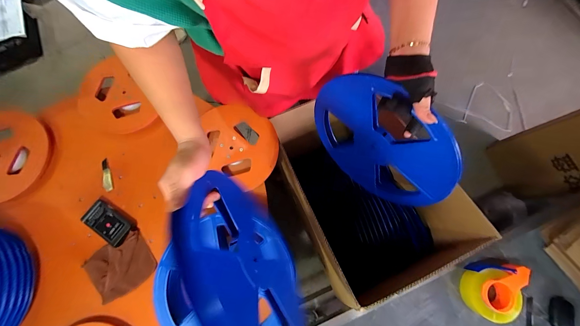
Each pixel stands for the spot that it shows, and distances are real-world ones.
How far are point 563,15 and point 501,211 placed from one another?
4.357 ft

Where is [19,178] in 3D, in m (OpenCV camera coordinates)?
(-0.779, 0.046, 0.702)

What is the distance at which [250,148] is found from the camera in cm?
72.4

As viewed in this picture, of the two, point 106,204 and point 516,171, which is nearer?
point 106,204

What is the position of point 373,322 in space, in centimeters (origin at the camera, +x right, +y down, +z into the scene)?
(23.8, 45.5, 69.4)

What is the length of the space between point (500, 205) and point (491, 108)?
0.606 meters

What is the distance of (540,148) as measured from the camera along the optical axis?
942 millimetres

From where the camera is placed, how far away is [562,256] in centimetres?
70.3

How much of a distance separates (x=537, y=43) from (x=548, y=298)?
1651 millimetres

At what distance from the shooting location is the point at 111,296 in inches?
25.06

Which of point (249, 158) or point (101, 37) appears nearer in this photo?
point (101, 37)

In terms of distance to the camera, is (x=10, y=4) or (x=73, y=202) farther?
(x=10, y=4)

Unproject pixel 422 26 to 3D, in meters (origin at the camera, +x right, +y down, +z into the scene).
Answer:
(0.190, -0.197, 0.350)

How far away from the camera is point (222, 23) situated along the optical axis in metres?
0.276

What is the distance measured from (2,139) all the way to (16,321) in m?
0.522

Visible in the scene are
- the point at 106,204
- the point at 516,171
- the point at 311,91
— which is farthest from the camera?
the point at 516,171

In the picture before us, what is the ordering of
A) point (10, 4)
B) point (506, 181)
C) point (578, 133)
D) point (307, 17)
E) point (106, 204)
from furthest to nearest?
1. point (10, 4)
2. point (506, 181)
3. point (578, 133)
4. point (106, 204)
5. point (307, 17)

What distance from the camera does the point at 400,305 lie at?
2.310 ft

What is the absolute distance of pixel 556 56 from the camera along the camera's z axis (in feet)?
5.052

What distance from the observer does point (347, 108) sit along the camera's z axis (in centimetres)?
52.5

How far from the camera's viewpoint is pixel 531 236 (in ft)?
2.512

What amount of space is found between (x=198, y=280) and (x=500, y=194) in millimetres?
1349

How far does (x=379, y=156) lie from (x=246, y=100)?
335 mm
